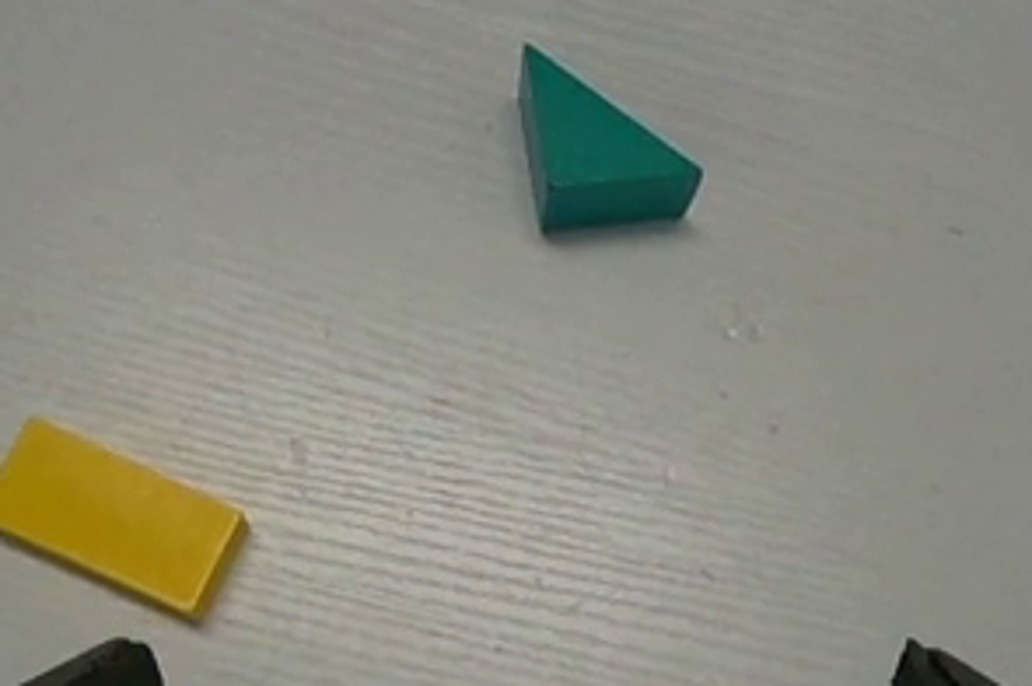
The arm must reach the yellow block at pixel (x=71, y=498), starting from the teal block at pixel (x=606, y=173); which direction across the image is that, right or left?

left

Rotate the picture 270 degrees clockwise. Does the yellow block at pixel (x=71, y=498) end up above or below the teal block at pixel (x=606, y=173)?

below

